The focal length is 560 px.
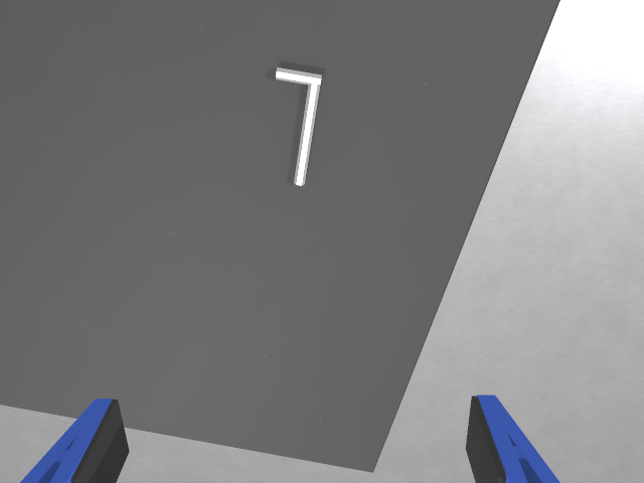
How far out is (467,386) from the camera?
129.0 cm

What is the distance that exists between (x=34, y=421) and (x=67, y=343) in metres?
1.05

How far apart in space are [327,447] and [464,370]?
81.2 centimetres

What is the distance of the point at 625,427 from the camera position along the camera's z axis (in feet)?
4.40

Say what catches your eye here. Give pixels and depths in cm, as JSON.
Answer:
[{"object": "hex key", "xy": [308, 116], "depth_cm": 38.5}]

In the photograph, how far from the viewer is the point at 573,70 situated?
38.58 inches

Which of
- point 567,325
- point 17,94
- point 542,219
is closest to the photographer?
point 17,94

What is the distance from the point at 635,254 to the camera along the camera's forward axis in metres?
1.14

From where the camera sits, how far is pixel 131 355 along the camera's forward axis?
485 millimetres

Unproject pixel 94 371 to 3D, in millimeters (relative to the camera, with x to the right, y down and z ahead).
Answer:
(-202, 115, 493)

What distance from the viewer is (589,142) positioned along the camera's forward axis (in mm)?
1036

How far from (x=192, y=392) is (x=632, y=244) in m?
0.98

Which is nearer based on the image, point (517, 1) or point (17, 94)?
point (517, 1)

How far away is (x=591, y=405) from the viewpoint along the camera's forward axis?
1311 mm

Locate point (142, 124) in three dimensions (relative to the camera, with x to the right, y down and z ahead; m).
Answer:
(-0.128, -0.083, 0.396)

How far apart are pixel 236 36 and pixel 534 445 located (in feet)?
4.33

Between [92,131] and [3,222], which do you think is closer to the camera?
[92,131]

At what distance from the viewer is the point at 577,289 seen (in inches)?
46.22
